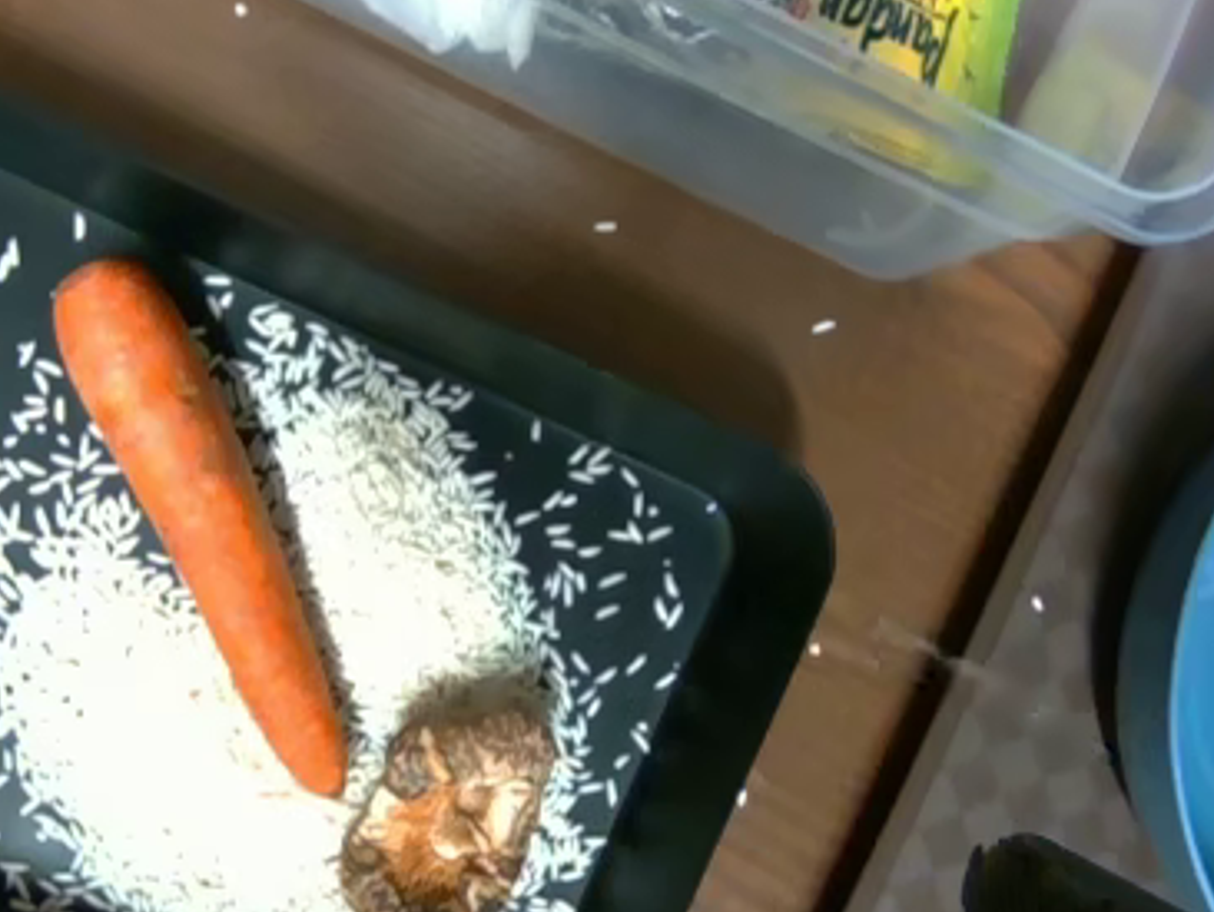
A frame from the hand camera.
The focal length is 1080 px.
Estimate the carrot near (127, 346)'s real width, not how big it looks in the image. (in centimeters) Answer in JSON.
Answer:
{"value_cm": 2.3}
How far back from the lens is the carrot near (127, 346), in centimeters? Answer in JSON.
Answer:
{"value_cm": 24.0}
